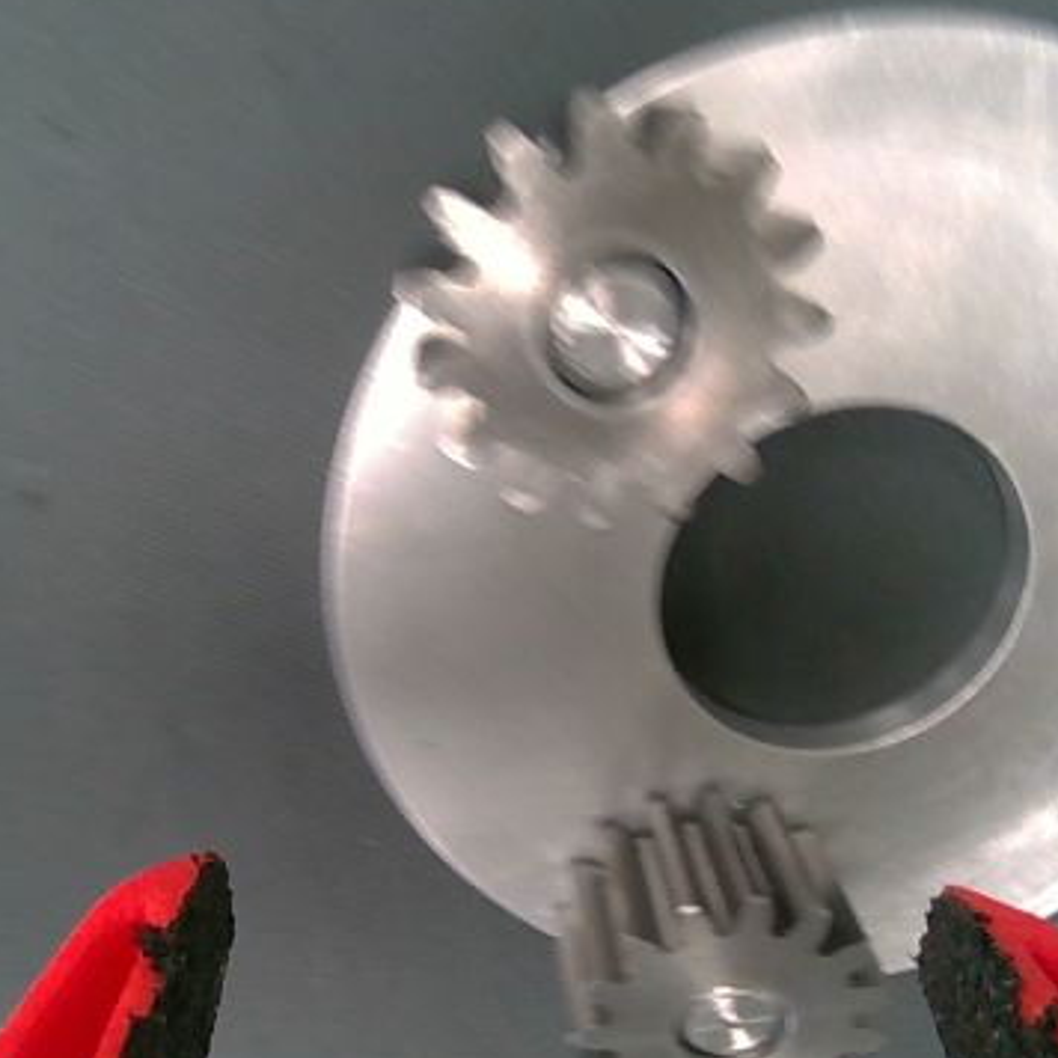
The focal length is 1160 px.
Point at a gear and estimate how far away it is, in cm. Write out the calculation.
Location: (613, 313)
Edges: (421, 371), (811, 246)
Apparent size = sqrt((811 - 421)^2 + (371 - 246)^2) = 410 px
Actual size ≈ 4.3 cm
Depth = focal length * actual size / apparent size = 1160 * 4.3 / 410 = 12.2 cm
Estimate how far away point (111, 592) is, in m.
0.157
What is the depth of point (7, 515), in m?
0.152
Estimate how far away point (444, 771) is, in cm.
16.1
